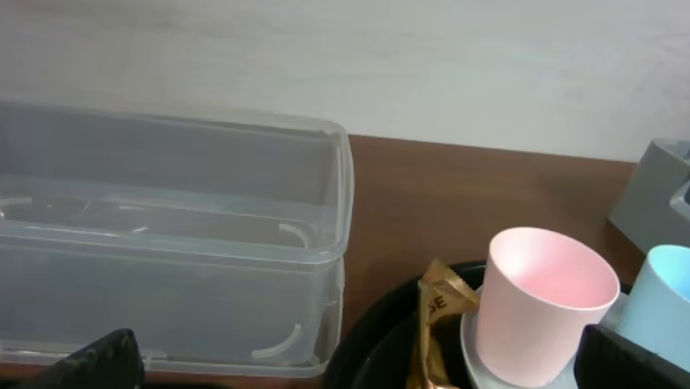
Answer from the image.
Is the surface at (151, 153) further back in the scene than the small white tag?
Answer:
Not in this picture
Report the point-to-point distance between the wrapper at pixel (433, 356) and the surface at (634, 116). Report lengths in cm.
Answer:
56.8
Would you say the pink cup or the surface at (440, 15) is farther from the camera?
Answer:
surface at (440, 15)
